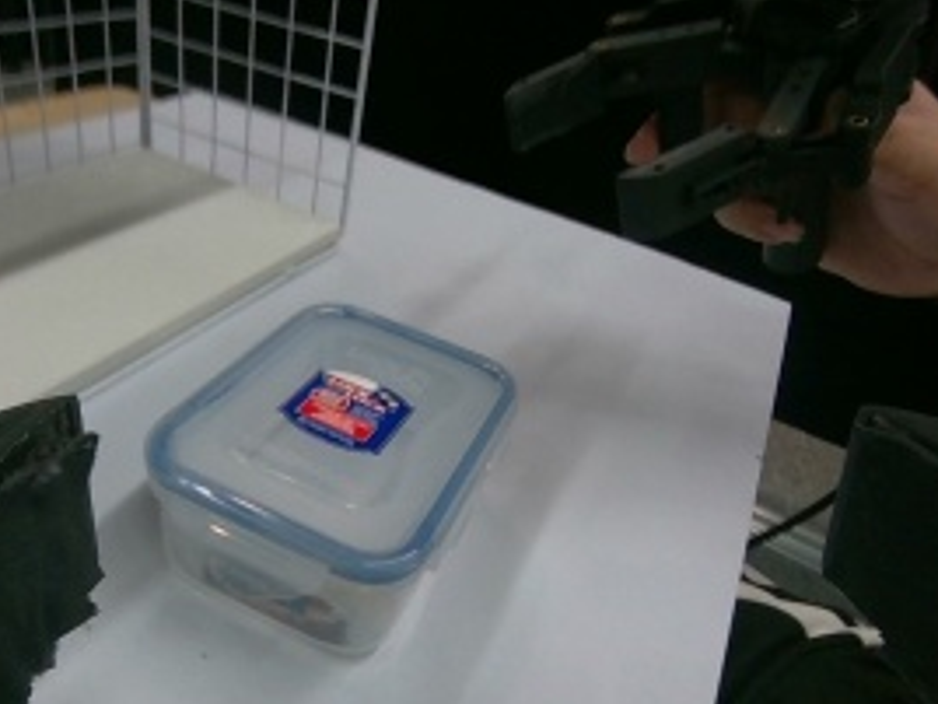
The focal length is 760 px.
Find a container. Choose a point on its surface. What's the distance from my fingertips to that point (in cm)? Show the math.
Where the fingertips would meet: at (453, 453), depth ≈ 11.4 cm
Container: at (337, 460), depth ≈ 23.2 cm
Ahead = object depth - fingertip depth = 23.2 - 11.4 = 11.8 cm
Right of the fingertips ≈ -2.5 cm
Down from the fingertips ≈ 1.0 cm
Total distance = √(ahead² + right² + down²) = √(11.8² + (-2.5)² + 1.0²) = 12.1 cm
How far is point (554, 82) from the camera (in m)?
0.295
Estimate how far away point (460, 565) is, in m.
0.276
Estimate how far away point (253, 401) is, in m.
0.248
